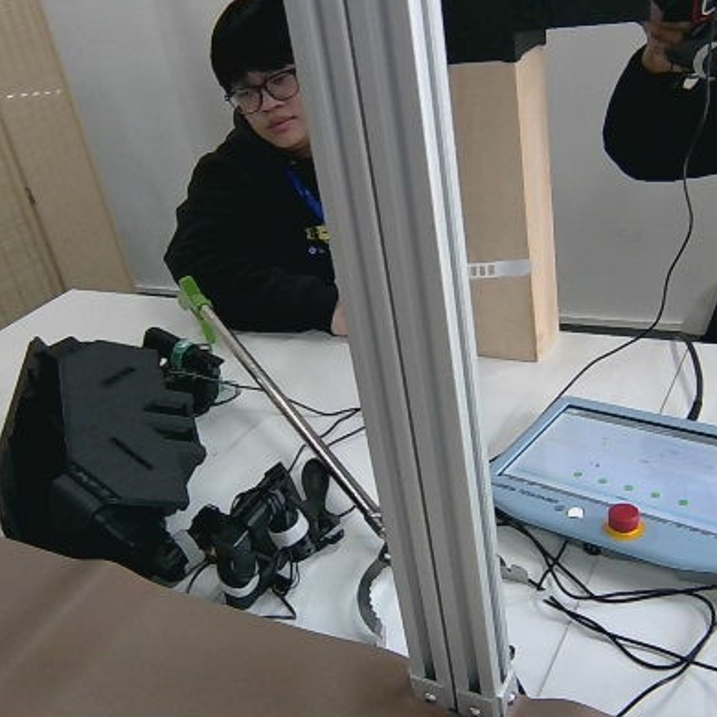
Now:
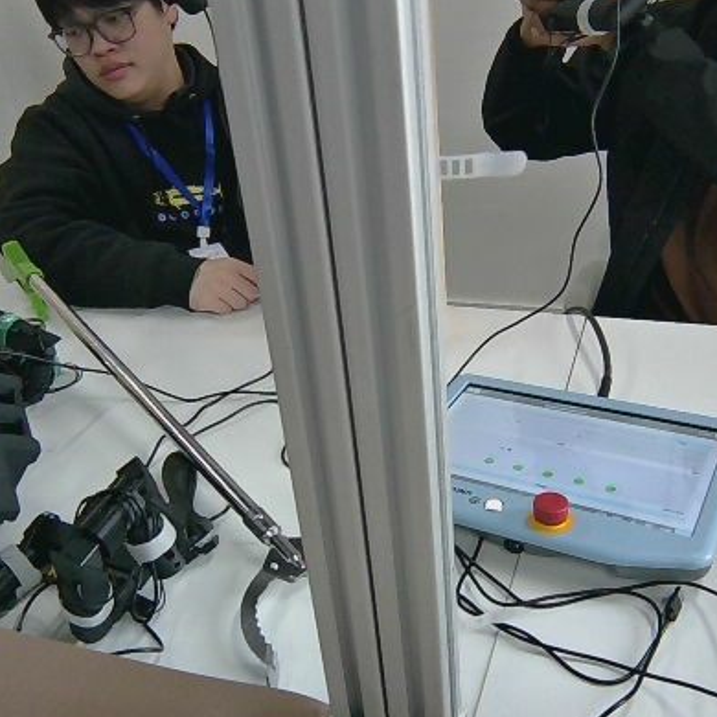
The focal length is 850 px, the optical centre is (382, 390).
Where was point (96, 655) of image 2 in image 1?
[241, 614]
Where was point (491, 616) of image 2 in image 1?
[567, 608]
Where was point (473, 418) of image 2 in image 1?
[568, 436]
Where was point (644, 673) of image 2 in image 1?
[692, 661]
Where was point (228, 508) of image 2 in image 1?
[354, 507]
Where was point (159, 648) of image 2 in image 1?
[292, 616]
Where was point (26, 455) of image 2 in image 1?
[195, 457]
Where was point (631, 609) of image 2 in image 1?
[690, 608]
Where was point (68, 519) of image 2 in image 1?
[226, 510]
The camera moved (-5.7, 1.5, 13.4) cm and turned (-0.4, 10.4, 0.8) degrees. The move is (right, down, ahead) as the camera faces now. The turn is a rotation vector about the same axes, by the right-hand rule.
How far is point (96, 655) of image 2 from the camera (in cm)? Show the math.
Match in image 1: (241, 614)
Lens distortion: small
With the camera's turn undone = (241, 614) rotated by (0.4, -10.4, -0.8) degrees = (79, 621)
Shift in y = 621 - 655 = -34 px
Pixels from centre = 621 - 390 = 231 px
Depth = (focal length * move down - pixels from centre * move ahead) / shift = (850 * 1.5 - 231 * 13.4) / (-34) = (1275 - 3095.4) / (-34) = -1820.4 / (-34) = 53.5 cm
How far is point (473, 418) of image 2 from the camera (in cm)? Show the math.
Match in image 1: (568, 436)
Lens distortion: small
With the camera's turn undone = (568, 436) rotated by (0.4, -10.4, -0.8) degrees = (411, 428)
Shift in x = 411 - 473 = -62 px
Pixels from centre = 411 - 382 = 29 px
Depth = (focal length * move right - pixels from centre * move ahead) / shift = (850 * (-5.7) - 29 * 13.4) / (-62) = (-4845 - 388.6) / (-62) = -5233.6 / (-62) = 84.4 cm
